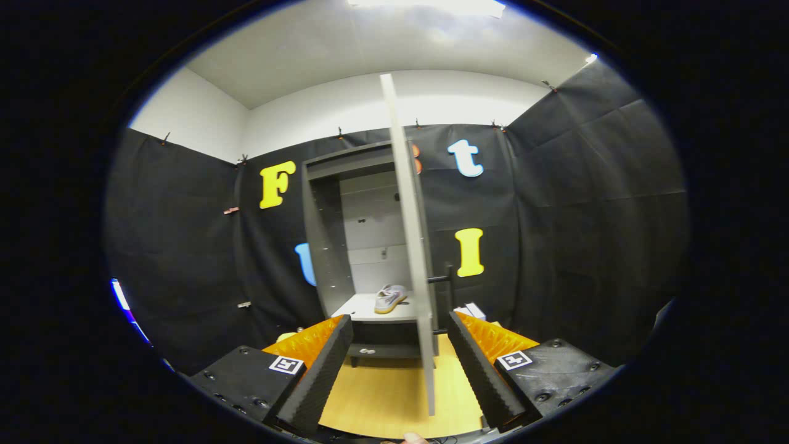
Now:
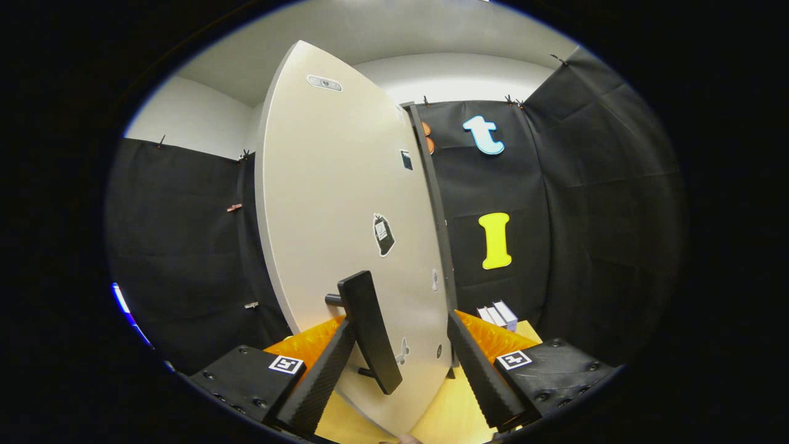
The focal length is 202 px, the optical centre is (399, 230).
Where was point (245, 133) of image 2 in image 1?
[241, 137]
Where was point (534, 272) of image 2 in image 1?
[504, 280]
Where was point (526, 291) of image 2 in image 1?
[496, 297]
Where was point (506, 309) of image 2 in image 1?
[479, 312]
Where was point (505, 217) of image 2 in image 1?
[479, 232]
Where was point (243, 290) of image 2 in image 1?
[236, 290]
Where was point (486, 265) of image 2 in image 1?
[460, 273]
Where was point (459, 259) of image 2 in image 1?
[437, 268]
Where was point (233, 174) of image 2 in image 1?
[231, 177]
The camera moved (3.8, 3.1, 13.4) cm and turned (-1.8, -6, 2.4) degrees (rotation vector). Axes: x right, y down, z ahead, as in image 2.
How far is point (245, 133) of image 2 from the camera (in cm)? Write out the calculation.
Same point in image 1: (241, 137)
Lens distortion: too large to triangulate
Depth ~ 106.0 cm
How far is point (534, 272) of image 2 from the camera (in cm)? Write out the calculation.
Same point in image 1: (504, 280)
Lens distortion: too large to triangulate
Depth ~ 88.0 cm
